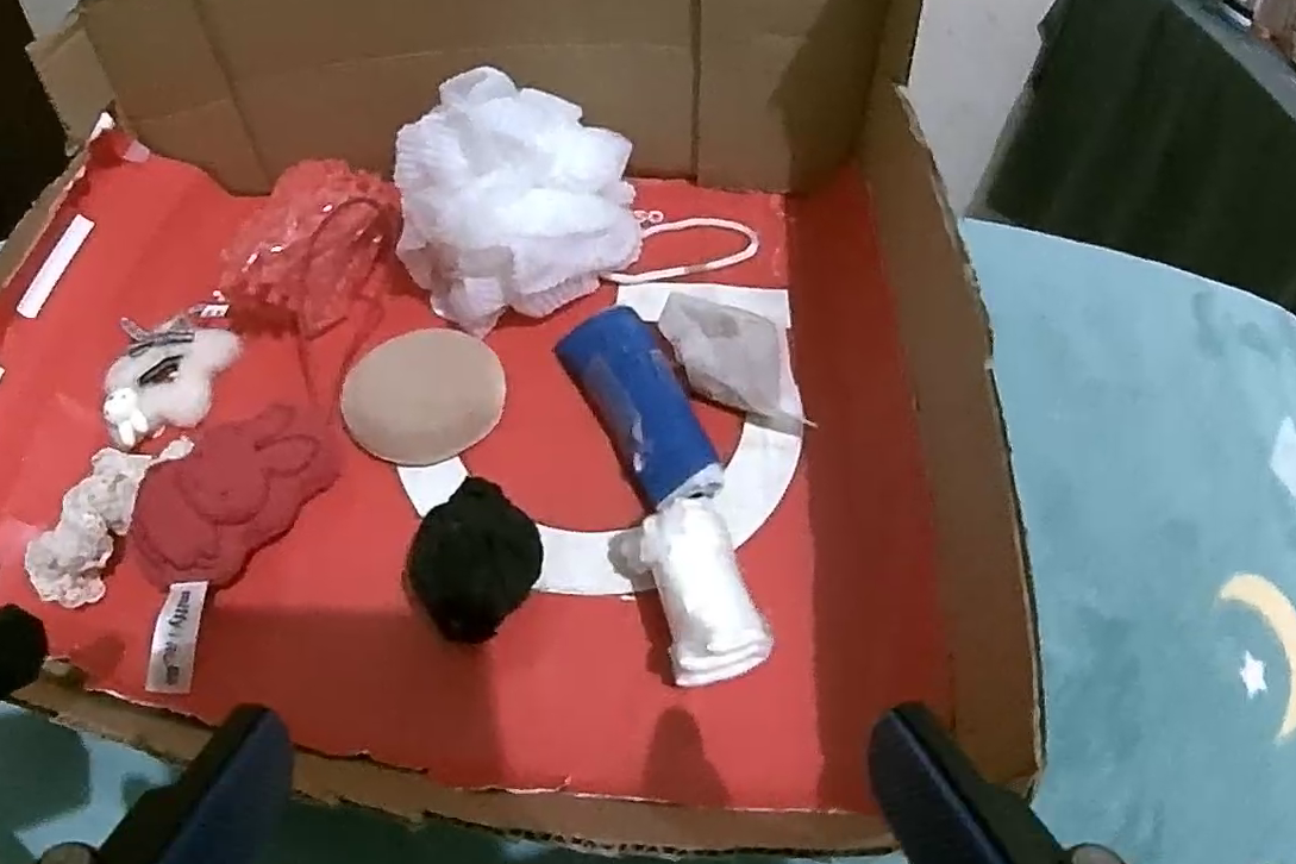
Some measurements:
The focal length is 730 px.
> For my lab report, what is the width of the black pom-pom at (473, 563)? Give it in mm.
About 36 mm
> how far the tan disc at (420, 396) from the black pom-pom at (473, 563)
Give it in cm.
About 7.6 cm
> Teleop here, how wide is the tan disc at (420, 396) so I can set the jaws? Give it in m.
About 0.055 m
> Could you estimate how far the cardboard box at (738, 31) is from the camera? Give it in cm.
About 22.7 cm
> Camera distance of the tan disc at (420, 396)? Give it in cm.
About 23.4 cm
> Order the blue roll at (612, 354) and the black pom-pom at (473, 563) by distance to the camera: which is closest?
The black pom-pom
